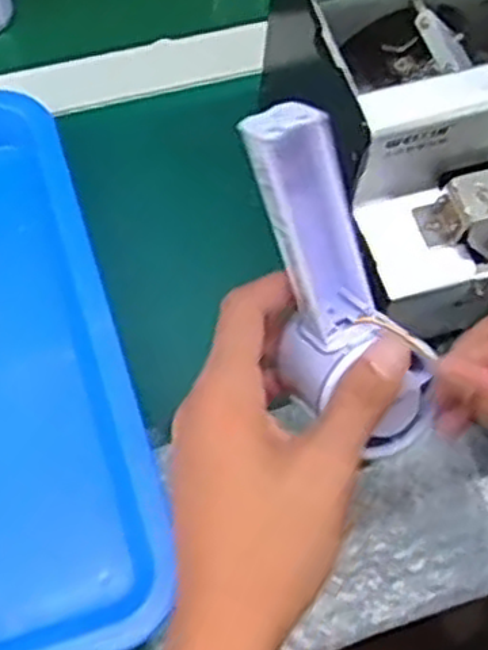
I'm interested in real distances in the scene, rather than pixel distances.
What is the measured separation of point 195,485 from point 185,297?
0.289m

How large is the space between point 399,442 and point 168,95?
298mm

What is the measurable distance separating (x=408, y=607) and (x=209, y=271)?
26.6cm

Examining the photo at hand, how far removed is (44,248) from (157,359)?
0.128m

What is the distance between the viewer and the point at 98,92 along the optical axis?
0.618m

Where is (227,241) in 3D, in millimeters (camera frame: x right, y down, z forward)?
(-12, -58, 630)

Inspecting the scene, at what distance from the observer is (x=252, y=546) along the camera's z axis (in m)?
0.332

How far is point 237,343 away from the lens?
369mm

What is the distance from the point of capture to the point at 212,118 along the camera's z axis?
594mm

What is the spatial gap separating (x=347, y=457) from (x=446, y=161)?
18.7 cm

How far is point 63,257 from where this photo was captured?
20.30 inches

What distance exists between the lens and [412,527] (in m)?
0.479

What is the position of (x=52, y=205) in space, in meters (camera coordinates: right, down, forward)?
(-0.112, -0.070, 0.527)

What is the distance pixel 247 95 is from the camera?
58.7cm

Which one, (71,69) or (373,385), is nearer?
(373,385)

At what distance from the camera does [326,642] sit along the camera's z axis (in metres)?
0.454

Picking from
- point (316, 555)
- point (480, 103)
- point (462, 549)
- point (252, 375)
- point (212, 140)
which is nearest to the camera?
point (316, 555)

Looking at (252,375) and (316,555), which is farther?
(252,375)

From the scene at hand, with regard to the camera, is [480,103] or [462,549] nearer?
[480,103]

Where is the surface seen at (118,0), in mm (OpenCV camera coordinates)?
(-94, -243, 666)

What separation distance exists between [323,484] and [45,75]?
0.390m

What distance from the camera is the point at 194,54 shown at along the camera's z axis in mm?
611

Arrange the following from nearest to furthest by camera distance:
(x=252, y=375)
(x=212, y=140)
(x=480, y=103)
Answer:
(x=252, y=375)
(x=480, y=103)
(x=212, y=140)
